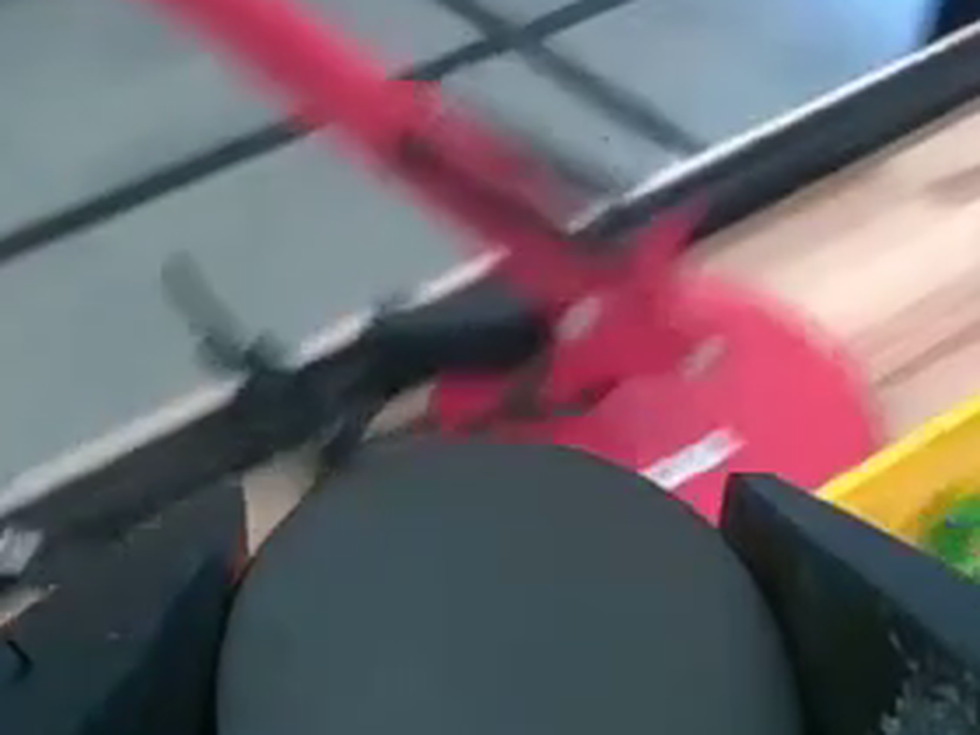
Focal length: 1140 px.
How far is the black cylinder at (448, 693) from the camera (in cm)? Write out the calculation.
Real size ~ 4.2 cm
Edge pixels: (218, 693), (792, 693)
Apparent size = 792 - 218 = 574 px
Distance from the camera = focal length * real size / apparent size = 1140 * 4.2 / 574 = 8.3 cm
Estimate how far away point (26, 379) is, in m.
1.696
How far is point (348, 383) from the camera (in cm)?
39.1
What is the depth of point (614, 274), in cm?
31.4
